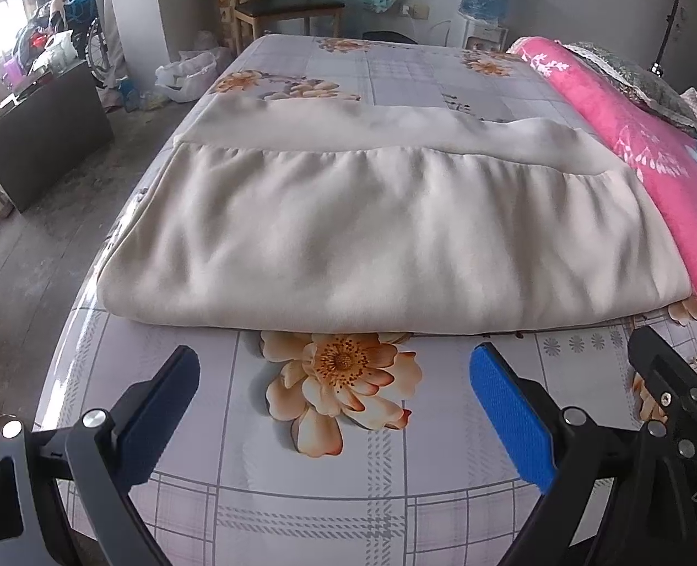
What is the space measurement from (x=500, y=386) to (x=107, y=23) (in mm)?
2100

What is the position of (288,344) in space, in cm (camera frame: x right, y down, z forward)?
(-3.6, 3.8, 20.3)

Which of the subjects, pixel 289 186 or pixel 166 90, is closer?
pixel 289 186

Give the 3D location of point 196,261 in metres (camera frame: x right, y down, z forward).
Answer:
(-0.100, -0.013, 0.208)

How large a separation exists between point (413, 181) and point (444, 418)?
0.159m

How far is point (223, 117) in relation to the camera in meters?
0.280

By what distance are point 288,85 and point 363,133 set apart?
0.217 m

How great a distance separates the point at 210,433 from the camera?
16.9 centimetres

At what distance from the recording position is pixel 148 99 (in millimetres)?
1279

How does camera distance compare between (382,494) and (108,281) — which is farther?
(108,281)

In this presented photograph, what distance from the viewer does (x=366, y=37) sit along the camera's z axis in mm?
1384

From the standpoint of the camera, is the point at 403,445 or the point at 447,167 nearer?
the point at 403,445

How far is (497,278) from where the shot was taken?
0.643 feet

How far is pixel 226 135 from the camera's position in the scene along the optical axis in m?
0.265

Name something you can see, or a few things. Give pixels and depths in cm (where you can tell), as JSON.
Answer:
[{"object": "flowered bed sheet", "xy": [333, 467], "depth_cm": 16.5}, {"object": "large beige garment", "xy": [388, 235], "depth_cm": 21.5}, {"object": "dark cabinet", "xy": [47, 142]}, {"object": "wooden chair", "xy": [278, 10], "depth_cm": 99.8}]

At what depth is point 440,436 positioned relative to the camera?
176 millimetres

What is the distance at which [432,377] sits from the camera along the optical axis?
19.7 centimetres

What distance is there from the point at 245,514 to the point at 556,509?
0.159m
